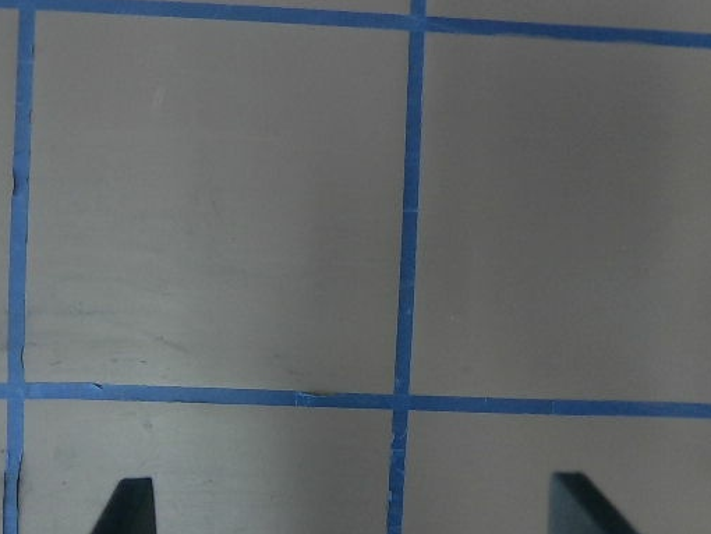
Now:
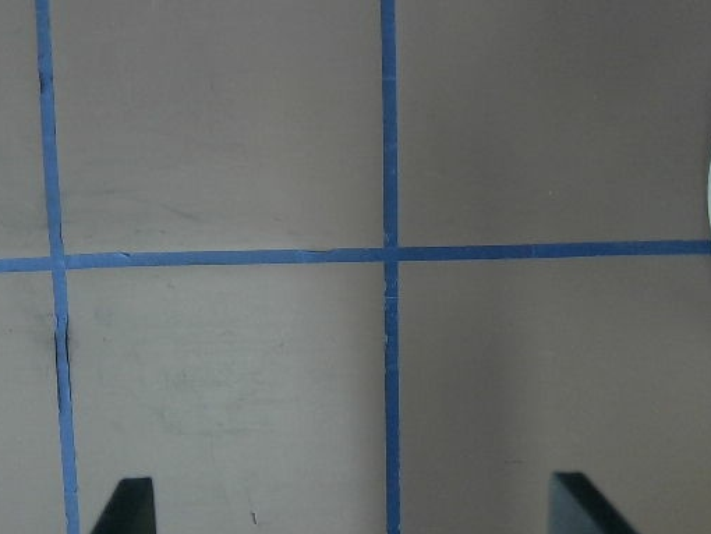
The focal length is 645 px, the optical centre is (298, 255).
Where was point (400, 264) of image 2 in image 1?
[411, 413]
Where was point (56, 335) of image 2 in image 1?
[6, 475]
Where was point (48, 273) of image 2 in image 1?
[2, 403]
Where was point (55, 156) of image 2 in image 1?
[23, 268]
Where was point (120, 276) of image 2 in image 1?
[89, 411]
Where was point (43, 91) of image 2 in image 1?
[17, 193]
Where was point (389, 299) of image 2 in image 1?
[396, 452]
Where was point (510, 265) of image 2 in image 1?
[529, 421]
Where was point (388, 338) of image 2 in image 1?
[392, 495]
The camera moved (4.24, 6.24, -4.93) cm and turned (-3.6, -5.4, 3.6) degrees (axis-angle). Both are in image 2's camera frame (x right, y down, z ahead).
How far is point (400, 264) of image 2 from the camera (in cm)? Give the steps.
In image 1: (411, 413)
Lens distortion: small
Without the rotation = (411, 413) rotated by (3.6, 5.4, -3.6) degrees = (482, 364)
Shift in y = 364 - 264 = 100 px
Pixels from centre = 364 - 255 = 109 px
Depth = (focal length * move down - pixels from centre * move ahead) / shift = (645 * 6.24 - 109 * (-4.93)) / 100 = (4024.8 - (-537.37)) / 100 = 4562.17 / 100 = 45.6 cm
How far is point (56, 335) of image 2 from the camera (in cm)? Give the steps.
In image 1: (6, 475)
Lens distortion: small
Without the rotation = (6, 475) rotated by (3.6, 5.4, -3.6) degrees = (93, 439)
Shift in y = 439 - 335 = 104 px
Pixels from centre = 439 - 255 = 184 px
Depth = (focal length * move down - pixels from centre * move ahead) / shift = (645 * 6.24 - 184 * (-4.93)) / 104 = (4024.8 - (-907.12)) / 104 = 4931.92 / 104 = 47.4 cm
